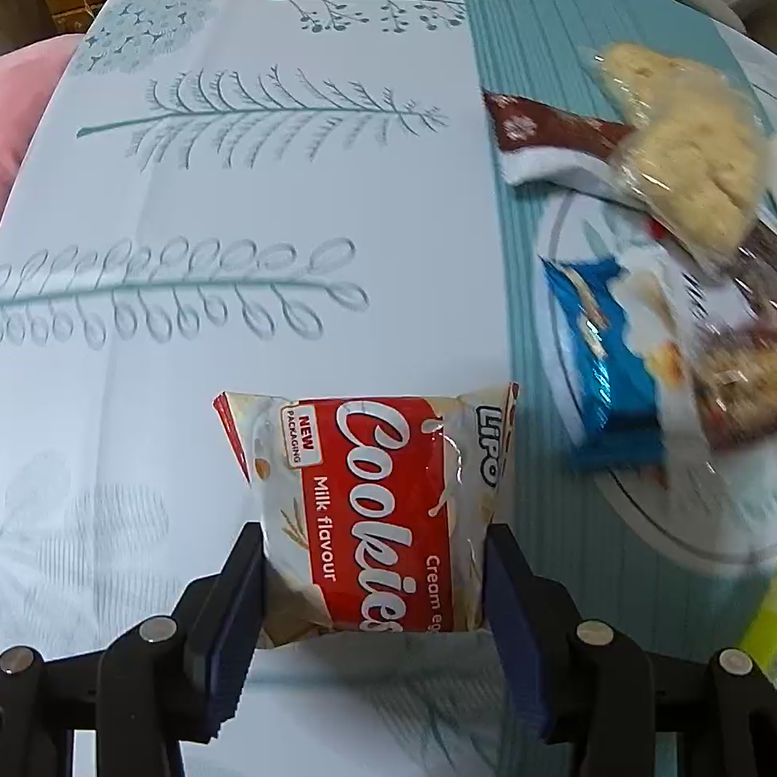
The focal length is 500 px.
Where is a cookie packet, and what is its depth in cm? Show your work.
Position in the image: (374, 493)
Edges: (365, 397), (373, 631)
Size in the image = √((373 − 365)² + (631 − 397)²) = 234 px
Real size ≈ 5.5 cm
Depth = focal length × real size ÷ size in the image = 500 × 5.5 ÷ 234 = 11.8 cm
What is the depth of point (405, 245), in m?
0.168
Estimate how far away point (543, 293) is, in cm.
16.9
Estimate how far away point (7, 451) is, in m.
0.143
